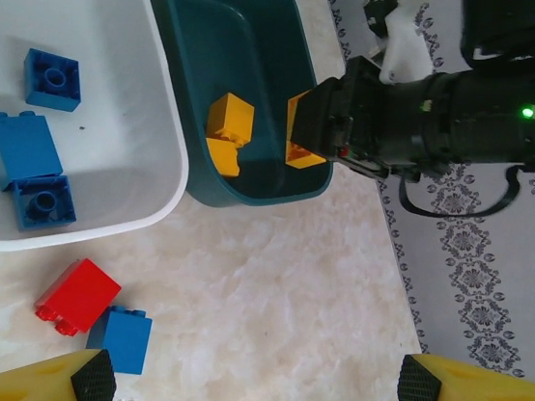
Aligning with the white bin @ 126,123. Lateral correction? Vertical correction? left: 10.7 cm; up: 1.6 cm
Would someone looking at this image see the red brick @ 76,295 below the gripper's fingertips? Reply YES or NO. NO
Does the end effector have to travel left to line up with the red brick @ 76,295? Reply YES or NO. YES
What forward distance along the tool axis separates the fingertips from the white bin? 24.8 cm
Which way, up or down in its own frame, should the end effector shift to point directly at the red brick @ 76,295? down
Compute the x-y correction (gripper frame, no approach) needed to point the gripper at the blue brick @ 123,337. left: 9.0 cm; down: 10.4 cm
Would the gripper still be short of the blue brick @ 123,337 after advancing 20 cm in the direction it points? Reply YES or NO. NO
